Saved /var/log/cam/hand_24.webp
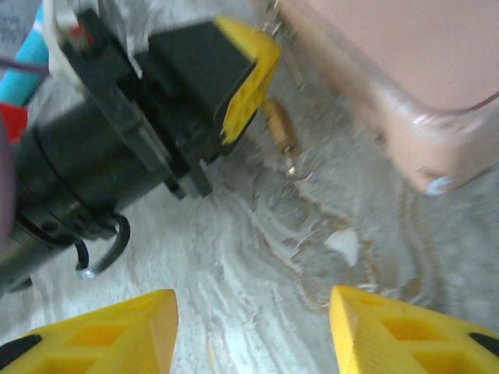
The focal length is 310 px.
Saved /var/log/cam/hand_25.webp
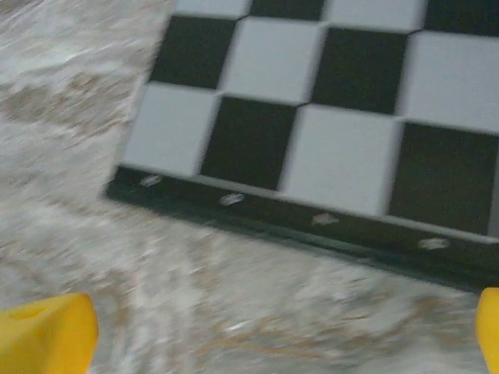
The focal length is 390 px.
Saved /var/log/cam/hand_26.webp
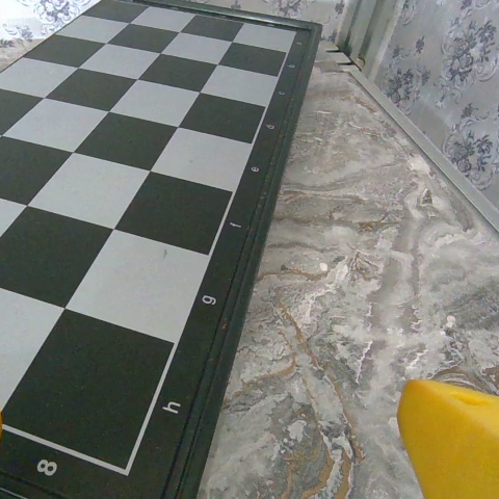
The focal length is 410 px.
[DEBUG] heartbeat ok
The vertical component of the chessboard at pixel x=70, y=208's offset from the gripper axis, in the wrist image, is 1.4 cm up.
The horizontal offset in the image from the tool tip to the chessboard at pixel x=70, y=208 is 5.4 cm to the left.
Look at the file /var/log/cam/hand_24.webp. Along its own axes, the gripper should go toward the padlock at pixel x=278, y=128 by 1.4 cm to the right and 2.8 cm up.
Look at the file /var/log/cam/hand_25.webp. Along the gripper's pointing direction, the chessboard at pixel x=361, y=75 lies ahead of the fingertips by 9.4 cm.
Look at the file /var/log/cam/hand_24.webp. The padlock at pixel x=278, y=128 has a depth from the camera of 16.8 cm.
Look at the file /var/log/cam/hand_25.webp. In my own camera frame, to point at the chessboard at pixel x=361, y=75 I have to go up.
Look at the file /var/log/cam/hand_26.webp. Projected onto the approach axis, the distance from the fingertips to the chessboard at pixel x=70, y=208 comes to 9.2 cm.
